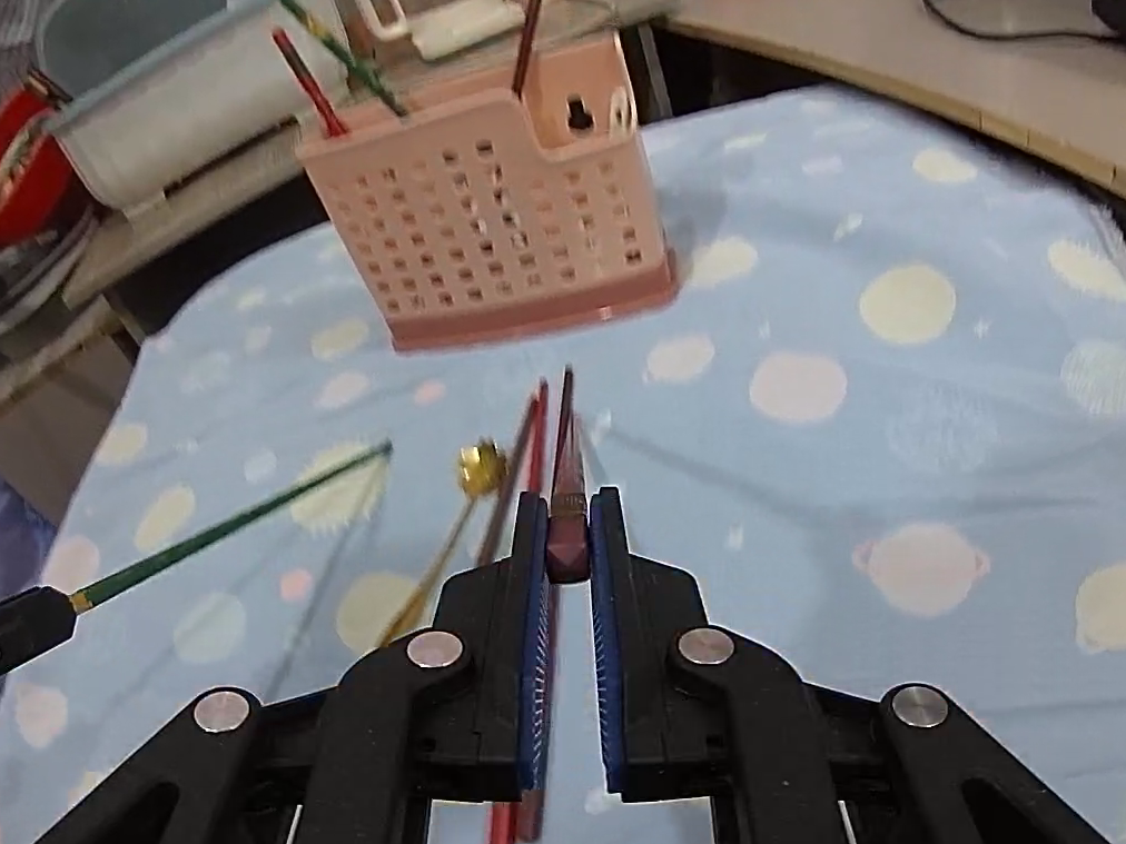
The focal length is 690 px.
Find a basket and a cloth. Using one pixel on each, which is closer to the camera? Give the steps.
Basket: pixel (483, 217), depth ≈ 36.4 cm
Cloth: pixel (915, 428), depth ≈ 27.3 cm
Depths: 27.3 < 36.4
Closer: cloth
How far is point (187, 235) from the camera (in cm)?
70.6
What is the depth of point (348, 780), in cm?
5.3
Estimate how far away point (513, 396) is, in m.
0.368
